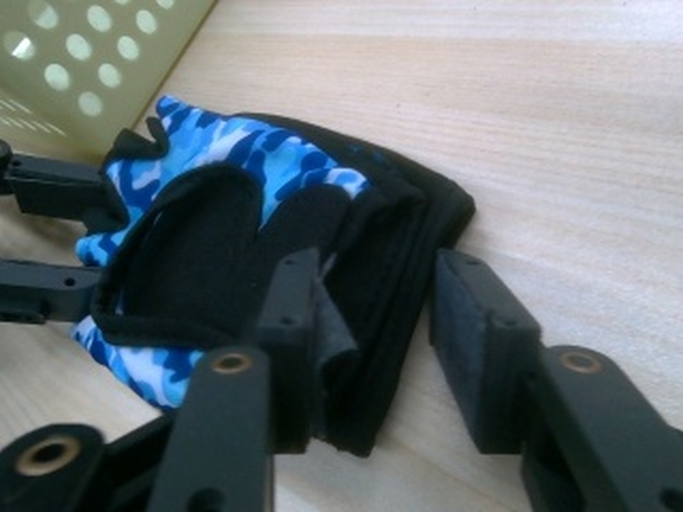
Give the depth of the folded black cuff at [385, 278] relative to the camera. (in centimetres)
9.3 cm

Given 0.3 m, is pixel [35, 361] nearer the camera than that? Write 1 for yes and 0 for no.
1

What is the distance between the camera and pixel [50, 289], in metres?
0.137 m

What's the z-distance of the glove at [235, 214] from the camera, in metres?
0.116 m

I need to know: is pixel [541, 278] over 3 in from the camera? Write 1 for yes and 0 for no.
1

